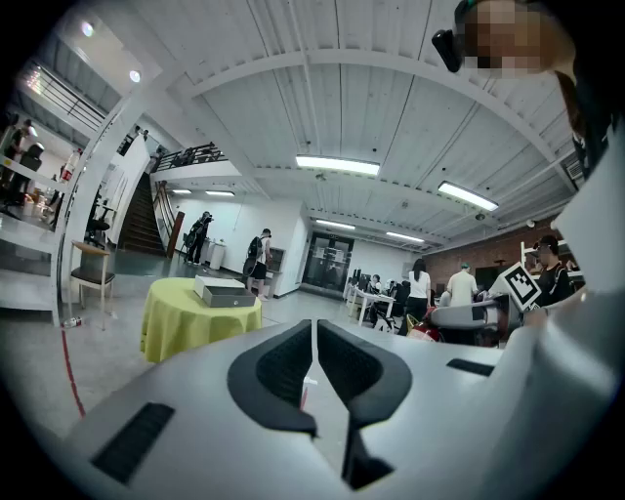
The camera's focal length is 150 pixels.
Input: how far apart the point at x=234, y=252 and the point at x=271, y=316
[1] 8.0 ft
[2] 4.1 ft
Output: [1]
Input: Is it more than 5.1 ft from the camera to the point at x=355, y=152?
[1] Yes
[2] No
Output: [1]
Input: please estimate depth for the point at x=408, y=248
[1] 10.2 ft
[2] 16.7 ft
[3] 44.8 ft
[4] 27.4 ft
Output: [2]
Input: At what distance from the camera does the point at x=231, y=265 appear?
[1] 3.8 ft
[2] 13.1 ft
[3] 7.0 ft
Output: [2]
Input: Compute the depth of the point at x=195, y=340 in camera coordinates.
[1] 2.1 ft
[2] 1.4 ft
Output: [2]
Input: Which is nearer in depth, the point at x=271, y=316 or the point at x=234, y=252?
[1] the point at x=271, y=316
[2] the point at x=234, y=252
Output: [1]
